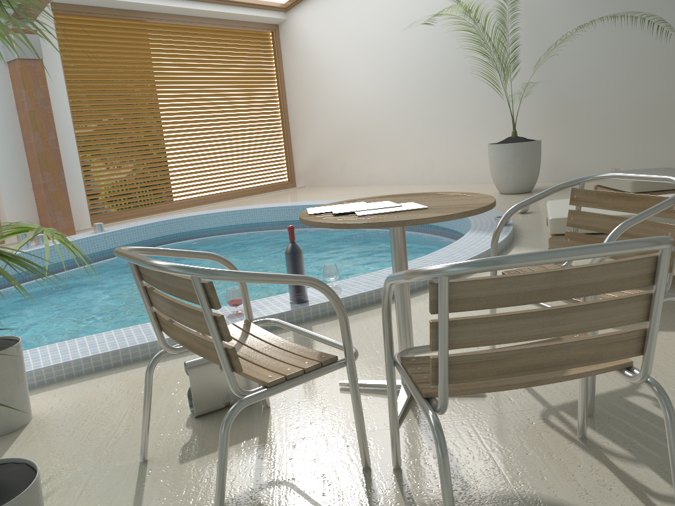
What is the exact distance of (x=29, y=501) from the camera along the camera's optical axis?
4.09 feet

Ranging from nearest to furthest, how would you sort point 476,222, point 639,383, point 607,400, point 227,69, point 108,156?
point 639,383, point 607,400, point 476,222, point 108,156, point 227,69

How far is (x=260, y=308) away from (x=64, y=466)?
1.44m

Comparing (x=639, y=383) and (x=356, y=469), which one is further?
(x=356, y=469)

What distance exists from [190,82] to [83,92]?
74.0 inches

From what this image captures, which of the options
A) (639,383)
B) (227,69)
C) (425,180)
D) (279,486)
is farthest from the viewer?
(227,69)

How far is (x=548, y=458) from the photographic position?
1.73m

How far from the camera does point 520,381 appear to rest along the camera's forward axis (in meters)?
1.45

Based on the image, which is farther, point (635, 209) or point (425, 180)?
point (425, 180)

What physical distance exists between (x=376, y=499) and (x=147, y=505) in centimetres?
66

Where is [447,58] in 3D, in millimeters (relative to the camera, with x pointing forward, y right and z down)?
(8758, 1654, -2908)

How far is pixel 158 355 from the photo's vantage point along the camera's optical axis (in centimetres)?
192

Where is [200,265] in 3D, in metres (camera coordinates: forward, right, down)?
(6.23, -1.46, 0.13)

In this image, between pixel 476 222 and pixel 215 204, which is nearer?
pixel 476 222

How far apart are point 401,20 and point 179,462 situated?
8.55 meters

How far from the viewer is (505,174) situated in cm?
731

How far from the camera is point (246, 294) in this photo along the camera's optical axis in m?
2.12

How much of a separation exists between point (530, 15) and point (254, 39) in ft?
16.6

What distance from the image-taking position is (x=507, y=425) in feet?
6.33

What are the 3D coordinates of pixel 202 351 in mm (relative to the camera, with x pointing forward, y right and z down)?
(1613, -372, 272)

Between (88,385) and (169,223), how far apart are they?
5.29 m

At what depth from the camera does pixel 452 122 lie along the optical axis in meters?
8.94

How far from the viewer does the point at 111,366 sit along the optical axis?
2800mm
